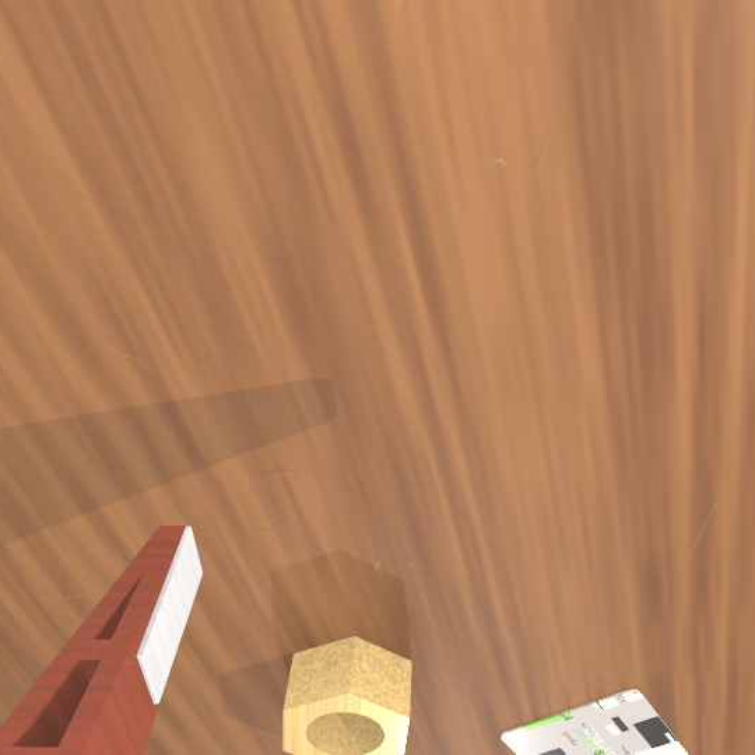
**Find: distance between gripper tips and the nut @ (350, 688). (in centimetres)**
It's 13.7 cm.

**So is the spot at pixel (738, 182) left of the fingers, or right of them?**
Pretty sure it's right.

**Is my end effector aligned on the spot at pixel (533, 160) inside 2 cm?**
No.

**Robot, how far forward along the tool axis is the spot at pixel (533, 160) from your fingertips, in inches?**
About 3.0 in.

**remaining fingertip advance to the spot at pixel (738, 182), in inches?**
3.0 in in the pointing direction.

